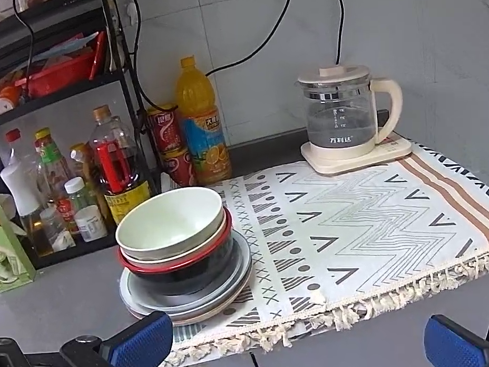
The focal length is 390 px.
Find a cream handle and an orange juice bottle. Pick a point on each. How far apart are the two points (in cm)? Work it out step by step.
Cream handle: at (389, 86), depth ≈ 74.3 cm
Orange juice bottle: at (193, 93), depth ≈ 72.8 cm
Gap in the image plane ≈ 39.1 cm
Depth gap = 74.3 - 72.8 = 1.5 cm
Total distance = √(gap in the image plane² + depth gap²) = √(39.1² + 1.5²) = 39.1 cm
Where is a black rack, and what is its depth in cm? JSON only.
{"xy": [0, 48], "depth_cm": 58.9}
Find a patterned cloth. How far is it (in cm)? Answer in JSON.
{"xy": [348, 248], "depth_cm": 58.8}
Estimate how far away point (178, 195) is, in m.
0.551
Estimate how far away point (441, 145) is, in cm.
108.0
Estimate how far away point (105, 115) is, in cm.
62.0
